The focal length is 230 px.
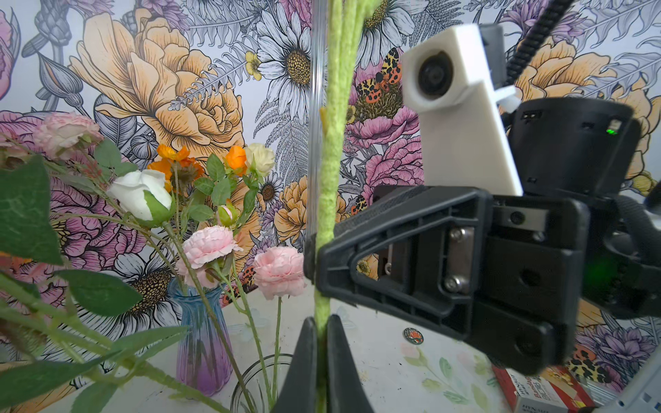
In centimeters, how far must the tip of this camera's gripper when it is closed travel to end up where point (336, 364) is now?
2.7

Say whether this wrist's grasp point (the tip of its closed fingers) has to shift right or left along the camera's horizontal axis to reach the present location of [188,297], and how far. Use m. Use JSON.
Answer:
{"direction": "left", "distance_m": 0.225}

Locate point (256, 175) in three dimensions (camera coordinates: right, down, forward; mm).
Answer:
(-150, -49, 529)

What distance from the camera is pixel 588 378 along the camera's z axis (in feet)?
1.738

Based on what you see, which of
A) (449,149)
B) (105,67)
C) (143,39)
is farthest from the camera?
(143,39)

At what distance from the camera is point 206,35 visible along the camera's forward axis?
0.560 meters

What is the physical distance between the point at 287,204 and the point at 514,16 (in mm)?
767

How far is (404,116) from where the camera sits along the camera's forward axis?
693 millimetres

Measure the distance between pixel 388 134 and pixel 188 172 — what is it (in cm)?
56.6

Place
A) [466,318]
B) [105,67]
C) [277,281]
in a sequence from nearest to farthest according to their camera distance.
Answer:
[466,318]
[277,281]
[105,67]

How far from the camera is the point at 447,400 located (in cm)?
47.2

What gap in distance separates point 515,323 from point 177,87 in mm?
664

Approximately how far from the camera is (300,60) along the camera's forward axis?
0.798m

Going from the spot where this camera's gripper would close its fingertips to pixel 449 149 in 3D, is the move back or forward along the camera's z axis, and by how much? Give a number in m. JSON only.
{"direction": "forward", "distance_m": 0.037}

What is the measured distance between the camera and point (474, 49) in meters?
0.105

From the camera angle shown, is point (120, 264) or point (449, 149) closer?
point (449, 149)

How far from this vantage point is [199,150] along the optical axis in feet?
1.936

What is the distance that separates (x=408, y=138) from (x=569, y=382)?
2.016 ft

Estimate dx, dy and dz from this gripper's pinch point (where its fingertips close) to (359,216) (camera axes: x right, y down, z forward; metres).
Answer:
(0.017, -0.044, 0.006)

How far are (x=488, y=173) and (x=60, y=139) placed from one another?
525mm

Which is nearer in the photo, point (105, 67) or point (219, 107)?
point (105, 67)

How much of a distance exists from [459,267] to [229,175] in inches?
20.34

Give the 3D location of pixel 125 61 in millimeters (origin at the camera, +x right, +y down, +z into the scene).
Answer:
(-387, -254, 456)

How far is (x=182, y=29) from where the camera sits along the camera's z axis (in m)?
0.521

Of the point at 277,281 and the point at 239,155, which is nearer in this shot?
the point at 277,281

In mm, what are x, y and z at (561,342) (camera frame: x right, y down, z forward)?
(92, 52, 89)

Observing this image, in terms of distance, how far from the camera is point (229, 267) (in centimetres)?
30.6
